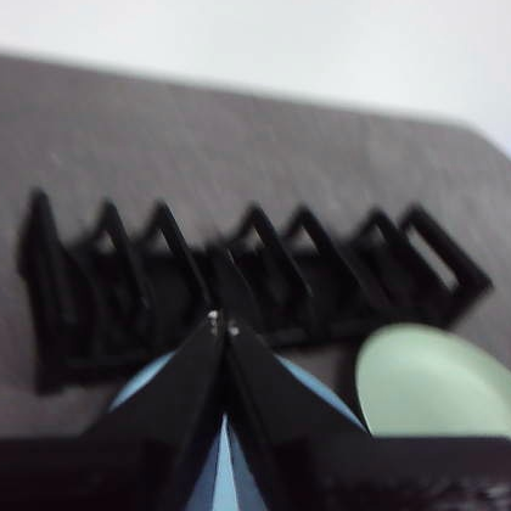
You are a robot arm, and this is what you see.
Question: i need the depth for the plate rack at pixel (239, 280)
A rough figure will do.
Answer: Around 0.49 meters

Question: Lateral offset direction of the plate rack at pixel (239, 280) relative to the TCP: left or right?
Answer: Right

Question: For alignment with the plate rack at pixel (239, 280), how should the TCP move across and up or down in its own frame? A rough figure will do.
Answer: Right: 0.01 meters, then down: 0.15 meters

